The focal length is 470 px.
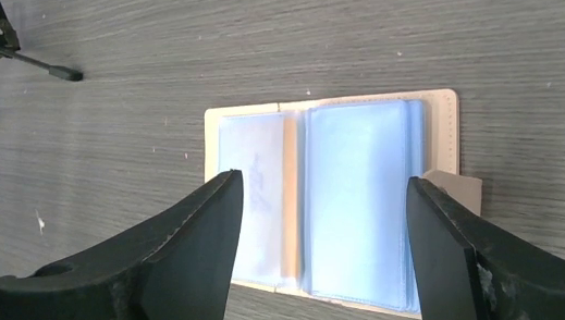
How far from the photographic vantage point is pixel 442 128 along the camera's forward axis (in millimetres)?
208

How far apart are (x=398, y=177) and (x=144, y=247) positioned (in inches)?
5.75

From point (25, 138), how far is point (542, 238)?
0.44m

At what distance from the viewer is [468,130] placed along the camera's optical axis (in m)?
0.20

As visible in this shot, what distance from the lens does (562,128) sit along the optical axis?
17.7cm

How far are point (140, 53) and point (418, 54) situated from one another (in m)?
0.22

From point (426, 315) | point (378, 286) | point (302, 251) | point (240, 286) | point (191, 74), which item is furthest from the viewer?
point (191, 74)

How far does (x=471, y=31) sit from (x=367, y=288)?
0.421 ft

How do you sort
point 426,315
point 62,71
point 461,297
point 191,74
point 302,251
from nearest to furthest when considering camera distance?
point 461,297 → point 426,315 → point 302,251 → point 191,74 → point 62,71

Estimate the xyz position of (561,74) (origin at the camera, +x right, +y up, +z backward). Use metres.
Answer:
(0.113, 0.034, -0.178)

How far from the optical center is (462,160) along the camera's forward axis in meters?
0.20

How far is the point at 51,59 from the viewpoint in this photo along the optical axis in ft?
1.43

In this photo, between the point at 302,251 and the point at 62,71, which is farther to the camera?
the point at 62,71

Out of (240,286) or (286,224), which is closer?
(286,224)

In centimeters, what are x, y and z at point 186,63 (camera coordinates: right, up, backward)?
(-6.3, 6.5, -32.0)

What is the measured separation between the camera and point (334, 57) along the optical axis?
0.807ft

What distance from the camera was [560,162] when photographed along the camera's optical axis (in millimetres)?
178

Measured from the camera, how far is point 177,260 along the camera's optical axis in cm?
9.3

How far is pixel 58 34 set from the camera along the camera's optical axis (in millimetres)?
429

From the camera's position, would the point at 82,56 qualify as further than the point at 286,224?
Yes

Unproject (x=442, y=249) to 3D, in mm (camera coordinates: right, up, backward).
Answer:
(34, -19, -99)
